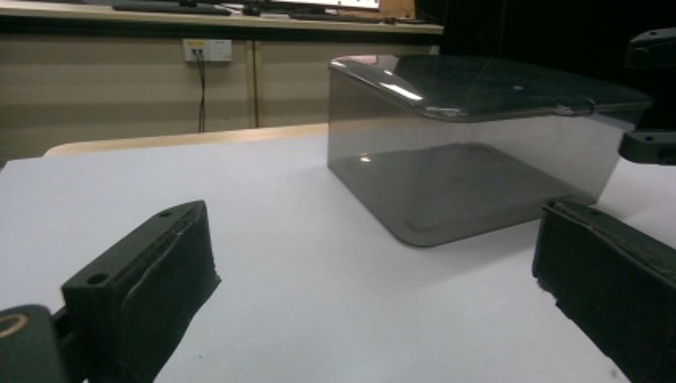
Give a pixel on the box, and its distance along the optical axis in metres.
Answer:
(469, 134), 0.209 metres

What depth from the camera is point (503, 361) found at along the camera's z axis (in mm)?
173

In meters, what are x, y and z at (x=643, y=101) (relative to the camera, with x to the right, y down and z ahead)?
(0.238, -0.071, 0.268)

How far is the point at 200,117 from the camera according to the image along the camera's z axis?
4.580 feet

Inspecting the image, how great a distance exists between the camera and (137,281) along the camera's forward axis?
6.2 cm

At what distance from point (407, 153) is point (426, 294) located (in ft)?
0.29

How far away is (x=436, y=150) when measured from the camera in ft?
0.69

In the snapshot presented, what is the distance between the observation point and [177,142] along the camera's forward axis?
0.44 m

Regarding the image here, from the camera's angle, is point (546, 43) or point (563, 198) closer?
point (563, 198)

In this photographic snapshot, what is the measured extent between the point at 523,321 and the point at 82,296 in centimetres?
21.2

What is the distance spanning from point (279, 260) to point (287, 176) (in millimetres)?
120

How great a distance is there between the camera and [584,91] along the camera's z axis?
10.22 inches

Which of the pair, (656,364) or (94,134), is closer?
(656,364)

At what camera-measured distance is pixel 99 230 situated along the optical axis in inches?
9.49

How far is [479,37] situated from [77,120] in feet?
5.06

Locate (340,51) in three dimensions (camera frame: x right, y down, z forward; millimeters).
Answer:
(8, -625, 1543)

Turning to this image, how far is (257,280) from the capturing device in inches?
8.30
